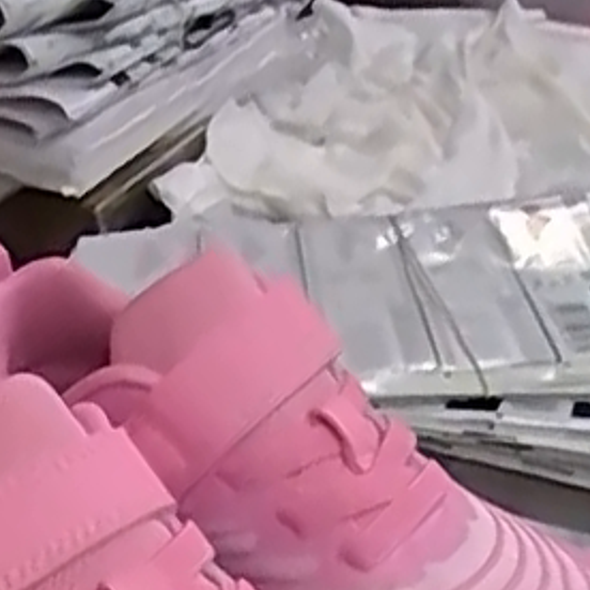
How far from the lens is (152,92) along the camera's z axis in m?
0.631

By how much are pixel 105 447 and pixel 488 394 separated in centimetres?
20.5

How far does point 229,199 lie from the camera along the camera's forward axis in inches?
24.88

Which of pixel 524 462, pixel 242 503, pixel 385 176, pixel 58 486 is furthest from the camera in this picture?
pixel 385 176

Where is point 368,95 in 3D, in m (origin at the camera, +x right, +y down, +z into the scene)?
(0.045, -0.122, 0.736)

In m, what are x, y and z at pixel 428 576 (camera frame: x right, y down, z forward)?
(0.030, 0.063, 0.272)

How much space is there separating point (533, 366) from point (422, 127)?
0.951ft

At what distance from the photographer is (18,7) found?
551 millimetres

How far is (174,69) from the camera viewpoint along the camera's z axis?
0.656 m

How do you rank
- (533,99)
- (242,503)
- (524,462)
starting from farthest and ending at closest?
(533,99) > (524,462) > (242,503)

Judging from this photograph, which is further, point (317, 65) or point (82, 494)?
point (317, 65)

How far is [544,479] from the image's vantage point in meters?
0.416

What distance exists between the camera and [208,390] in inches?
11.09

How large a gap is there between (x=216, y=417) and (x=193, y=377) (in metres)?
0.011

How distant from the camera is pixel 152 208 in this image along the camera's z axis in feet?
2.032

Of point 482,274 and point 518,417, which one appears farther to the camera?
point 482,274

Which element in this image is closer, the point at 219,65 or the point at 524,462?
the point at 524,462

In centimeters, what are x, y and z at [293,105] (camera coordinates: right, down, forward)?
(-0.1, -11.6, 74.5)

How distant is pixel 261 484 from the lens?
27.5 cm

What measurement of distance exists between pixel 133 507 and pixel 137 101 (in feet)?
1.325

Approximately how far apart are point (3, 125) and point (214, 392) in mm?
305

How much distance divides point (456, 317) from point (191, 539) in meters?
0.238

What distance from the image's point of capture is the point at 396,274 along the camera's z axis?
0.510 metres
